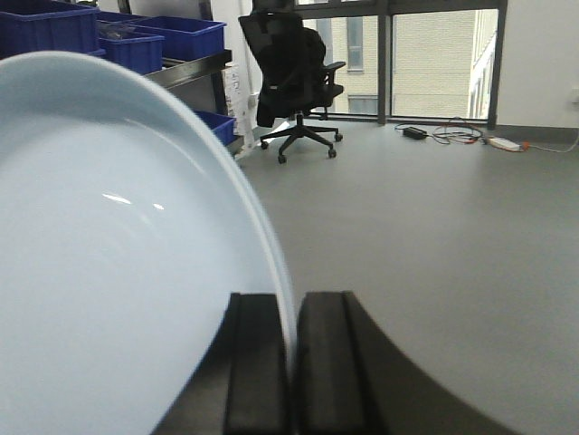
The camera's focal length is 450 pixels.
(1) Which is farther out, pixel (119,40) or pixel (39,253)?
Solution: Pixel (119,40) is the more distant one.
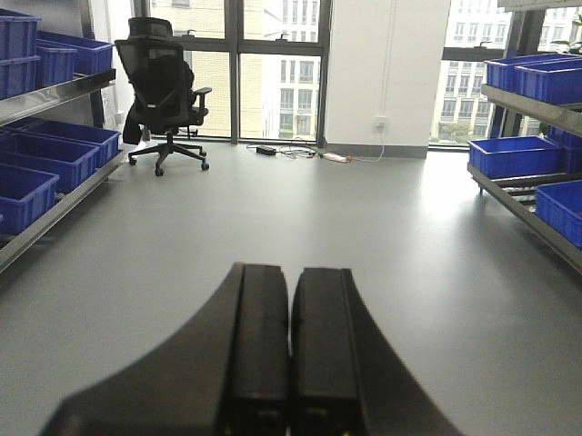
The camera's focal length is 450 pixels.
(2) Which is farther out, pixel (506,255) or pixel (115,45)?
Solution: Pixel (115,45) is the more distant one.
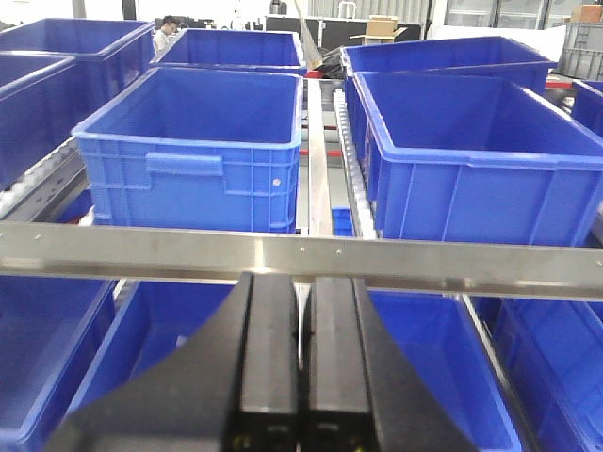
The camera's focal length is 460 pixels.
(3) Which is farther out, pixel (206,337) or pixel (434,310)?
Solution: Pixel (434,310) is the more distant one.
